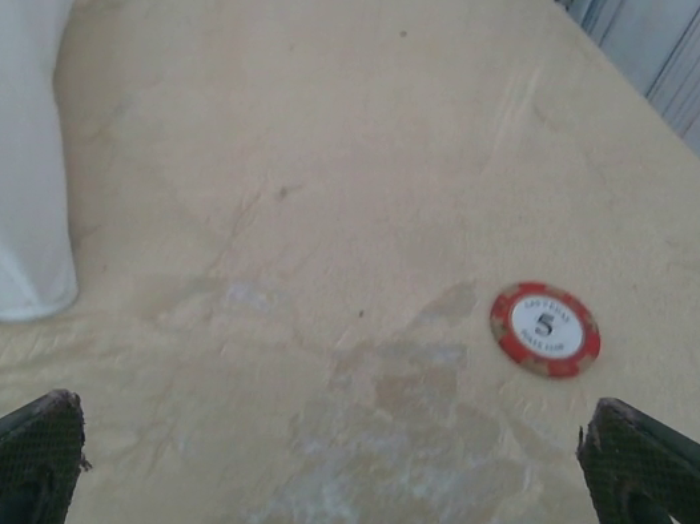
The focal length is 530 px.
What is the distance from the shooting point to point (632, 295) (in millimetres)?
214

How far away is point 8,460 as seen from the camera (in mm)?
75

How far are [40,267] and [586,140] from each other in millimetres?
258

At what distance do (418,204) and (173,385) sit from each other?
127 millimetres

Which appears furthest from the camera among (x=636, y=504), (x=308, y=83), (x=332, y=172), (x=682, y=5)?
(x=682, y=5)

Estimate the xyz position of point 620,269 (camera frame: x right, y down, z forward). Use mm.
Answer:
(113, 3, 222)

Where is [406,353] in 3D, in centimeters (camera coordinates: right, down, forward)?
(2.0, 3.2, 18.7)

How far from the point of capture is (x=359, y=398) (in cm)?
17.5

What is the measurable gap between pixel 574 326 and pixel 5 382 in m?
0.20

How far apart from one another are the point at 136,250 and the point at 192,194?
3.6cm

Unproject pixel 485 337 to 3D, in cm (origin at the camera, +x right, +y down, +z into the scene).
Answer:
(4.9, 2.7, 19.5)

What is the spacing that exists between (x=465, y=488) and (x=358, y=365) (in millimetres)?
51

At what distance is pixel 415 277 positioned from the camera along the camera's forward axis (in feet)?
0.69

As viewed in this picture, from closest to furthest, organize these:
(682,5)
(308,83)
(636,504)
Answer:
(636,504)
(308,83)
(682,5)

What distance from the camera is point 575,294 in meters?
0.21

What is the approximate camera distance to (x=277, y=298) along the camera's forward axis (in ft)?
0.64

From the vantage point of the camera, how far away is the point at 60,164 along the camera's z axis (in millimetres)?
201

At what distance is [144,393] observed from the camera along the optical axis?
0.17m

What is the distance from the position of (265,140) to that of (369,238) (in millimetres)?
76

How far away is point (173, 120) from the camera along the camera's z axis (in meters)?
0.25

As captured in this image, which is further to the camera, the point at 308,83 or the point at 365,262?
the point at 308,83

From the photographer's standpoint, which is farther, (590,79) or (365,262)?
(590,79)

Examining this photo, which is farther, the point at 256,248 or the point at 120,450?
the point at 256,248
